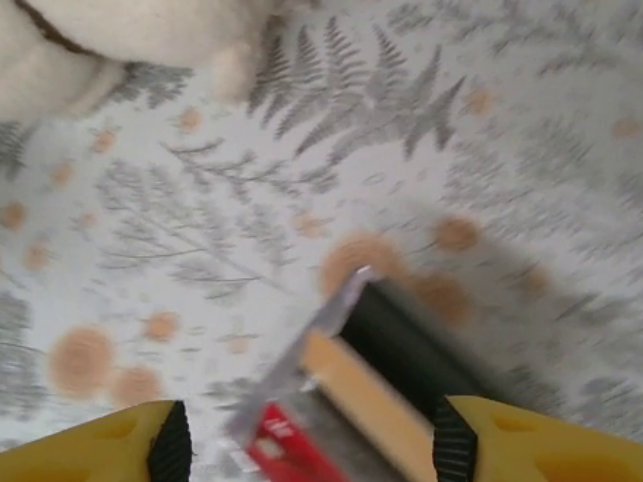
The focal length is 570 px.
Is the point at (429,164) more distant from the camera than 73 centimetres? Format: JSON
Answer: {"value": false}
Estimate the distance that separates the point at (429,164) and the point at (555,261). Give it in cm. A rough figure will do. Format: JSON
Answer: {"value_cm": 8}
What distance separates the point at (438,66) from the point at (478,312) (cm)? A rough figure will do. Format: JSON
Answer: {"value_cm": 15}
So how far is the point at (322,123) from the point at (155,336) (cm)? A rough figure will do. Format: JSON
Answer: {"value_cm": 16}
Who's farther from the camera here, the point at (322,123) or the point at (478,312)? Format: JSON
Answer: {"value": "point at (322,123)"}
